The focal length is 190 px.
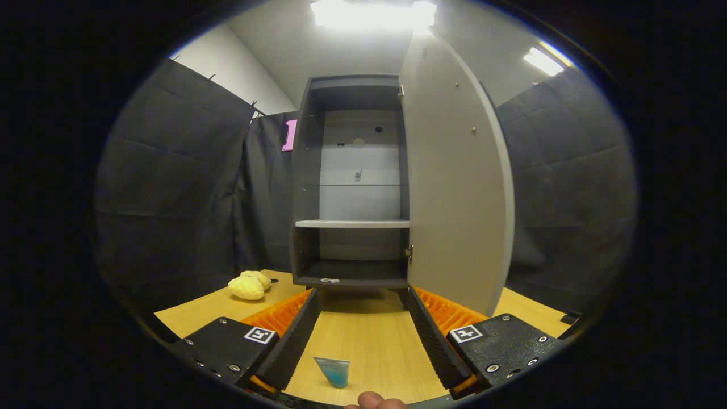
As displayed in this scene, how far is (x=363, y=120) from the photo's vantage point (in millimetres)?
801

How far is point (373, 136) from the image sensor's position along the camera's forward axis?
79.3cm

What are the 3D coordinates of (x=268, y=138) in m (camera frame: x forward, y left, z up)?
(1.095, 0.707, 0.595)

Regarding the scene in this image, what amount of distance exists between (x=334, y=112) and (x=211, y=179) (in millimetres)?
818

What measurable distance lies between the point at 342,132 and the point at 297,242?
1.990 ft

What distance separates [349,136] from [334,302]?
0.791 m

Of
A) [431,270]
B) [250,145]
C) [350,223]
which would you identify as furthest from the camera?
[250,145]

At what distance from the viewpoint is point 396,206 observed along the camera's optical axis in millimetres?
770

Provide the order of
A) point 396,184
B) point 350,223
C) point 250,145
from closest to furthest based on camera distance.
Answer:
point 350,223 < point 396,184 < point 250,145

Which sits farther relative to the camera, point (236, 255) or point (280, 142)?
point (280, 142)

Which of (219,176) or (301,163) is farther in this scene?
(219,176)

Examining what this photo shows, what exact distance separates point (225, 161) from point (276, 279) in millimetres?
878

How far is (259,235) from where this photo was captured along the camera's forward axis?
0.922 meters

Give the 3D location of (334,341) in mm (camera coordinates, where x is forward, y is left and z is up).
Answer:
(334, 80, -355)

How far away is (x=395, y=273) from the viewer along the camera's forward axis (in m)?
0.563

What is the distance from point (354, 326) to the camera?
0.417 metres

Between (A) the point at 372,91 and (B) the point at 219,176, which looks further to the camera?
(B) the point at 219,176

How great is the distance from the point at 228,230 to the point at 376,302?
92.0cm

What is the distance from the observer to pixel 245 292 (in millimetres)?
457

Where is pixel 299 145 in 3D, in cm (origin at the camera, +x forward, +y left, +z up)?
(51.0, 21.2, 23.2)

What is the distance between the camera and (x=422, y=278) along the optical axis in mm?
371

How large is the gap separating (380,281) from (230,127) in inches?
54.44

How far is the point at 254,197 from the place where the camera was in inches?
37.53
